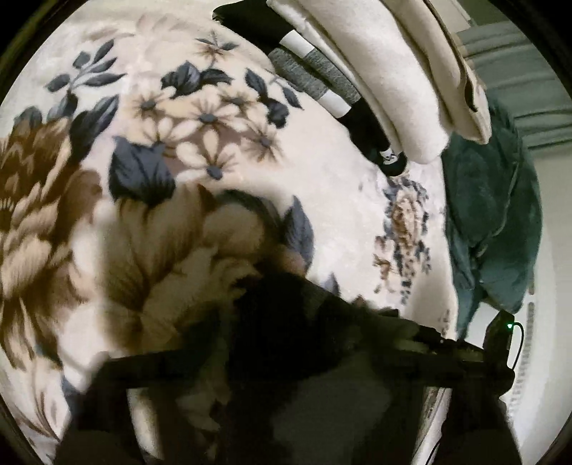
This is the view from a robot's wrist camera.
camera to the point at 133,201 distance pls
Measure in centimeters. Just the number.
9.9
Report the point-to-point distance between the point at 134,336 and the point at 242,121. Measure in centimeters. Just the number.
16.4
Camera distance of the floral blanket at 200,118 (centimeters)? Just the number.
12.4
